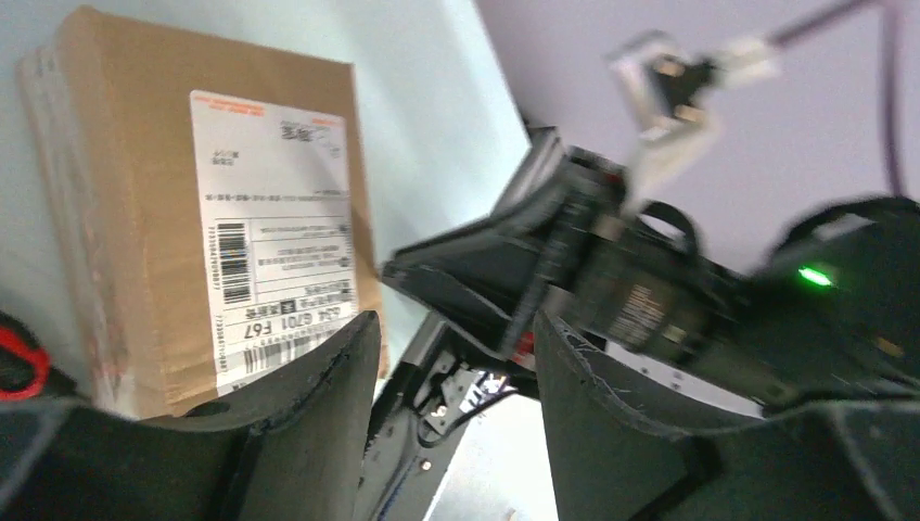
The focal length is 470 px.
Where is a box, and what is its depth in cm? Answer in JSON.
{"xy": [196, 125], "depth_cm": 18.4}
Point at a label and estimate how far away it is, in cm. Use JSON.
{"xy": [269, 147], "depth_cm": 20.7}
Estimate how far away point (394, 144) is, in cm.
40.6
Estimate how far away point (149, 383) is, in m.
0.186
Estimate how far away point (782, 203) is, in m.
0.564
